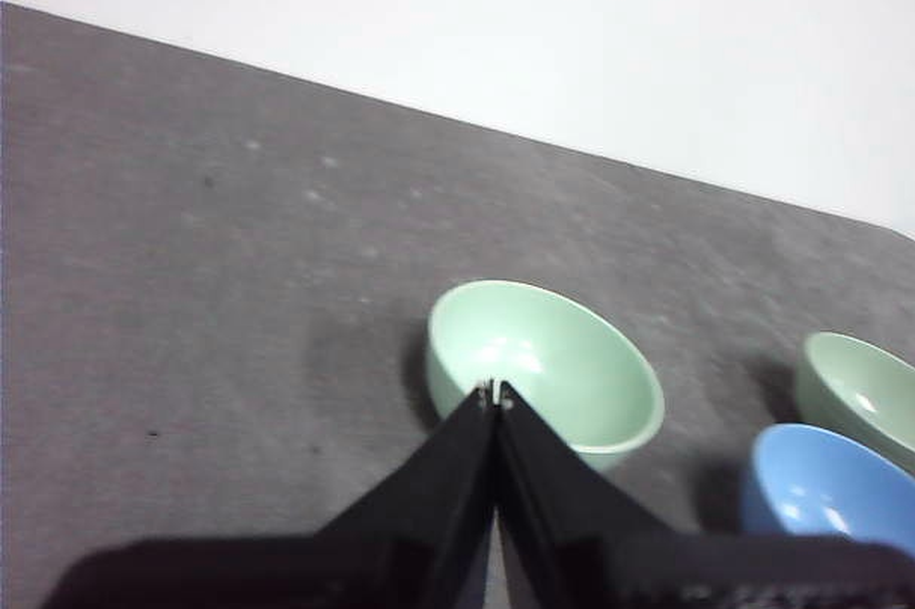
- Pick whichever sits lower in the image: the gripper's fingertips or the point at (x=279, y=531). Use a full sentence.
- In the image, the point at (x=279, y=531) appears lower than the gripper's fingertips.
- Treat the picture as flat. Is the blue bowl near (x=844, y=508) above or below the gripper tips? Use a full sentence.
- In the picture, the blue bowl near (x=844, y=508) is below the gripper tips.
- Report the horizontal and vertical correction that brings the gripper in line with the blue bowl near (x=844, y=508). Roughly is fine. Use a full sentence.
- Aiming the tool tip at the blue bowl near (x=844, y=508) without moving forward requires 8 inches right and 8 inches down.
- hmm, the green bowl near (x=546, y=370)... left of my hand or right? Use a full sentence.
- Relative to my fingers, the green bowl near (x=546, y=370) is on my right.
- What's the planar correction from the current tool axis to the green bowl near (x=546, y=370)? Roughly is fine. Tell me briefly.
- You'd move 1 inch right and 6 inches down.
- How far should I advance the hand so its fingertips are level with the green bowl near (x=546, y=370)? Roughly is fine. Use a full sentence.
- The forward distance from the fingertips along the approach axis to the green bowl near (x=546, y=370) is 11 inches.
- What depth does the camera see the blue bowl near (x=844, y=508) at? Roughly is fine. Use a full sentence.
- The distance between the camera and the blue bowl near (x=844, y=508) comes out to 17 inches.
